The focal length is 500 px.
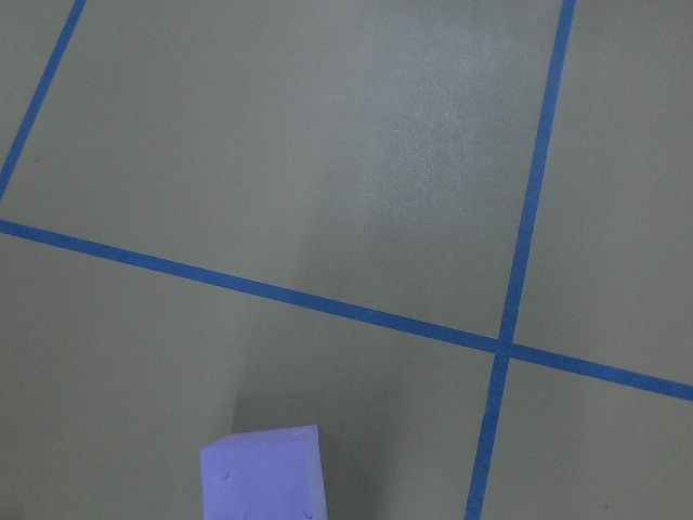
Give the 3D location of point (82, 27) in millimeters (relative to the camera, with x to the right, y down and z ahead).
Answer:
(-223, -195, 421)

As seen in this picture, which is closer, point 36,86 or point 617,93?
point 617,93

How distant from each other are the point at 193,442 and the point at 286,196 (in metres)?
0.187

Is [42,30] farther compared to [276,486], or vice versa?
[42,30]

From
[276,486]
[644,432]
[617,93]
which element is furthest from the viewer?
[617,93]

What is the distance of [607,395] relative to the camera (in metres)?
0.336

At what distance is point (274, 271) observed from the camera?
1.202 feet

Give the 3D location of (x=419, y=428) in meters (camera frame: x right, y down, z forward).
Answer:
(0.049, 0.115, 0.338)

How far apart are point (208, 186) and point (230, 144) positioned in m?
0.038

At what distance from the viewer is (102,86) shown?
1.337 feet

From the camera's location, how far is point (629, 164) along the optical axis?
0.370 meters

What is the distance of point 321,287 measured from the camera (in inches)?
14.25

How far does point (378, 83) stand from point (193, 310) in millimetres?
225

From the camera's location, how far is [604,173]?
36.9 centimetres

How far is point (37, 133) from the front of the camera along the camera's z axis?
40.1cm

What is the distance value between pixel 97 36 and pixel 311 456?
1.239ft

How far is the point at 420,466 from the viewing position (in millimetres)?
332

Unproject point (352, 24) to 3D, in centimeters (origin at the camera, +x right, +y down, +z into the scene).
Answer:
(0.5, -19.1, 40.8)

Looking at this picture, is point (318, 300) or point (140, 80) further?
point (140, 80)

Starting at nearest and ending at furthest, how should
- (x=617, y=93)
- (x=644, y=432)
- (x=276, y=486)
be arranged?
1. (x=276, y=486)
2. (x=644, y=432)
3. (x=617, y=93)

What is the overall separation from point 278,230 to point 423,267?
4.35 inches

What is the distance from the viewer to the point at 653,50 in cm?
38.9

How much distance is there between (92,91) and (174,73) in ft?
0.226
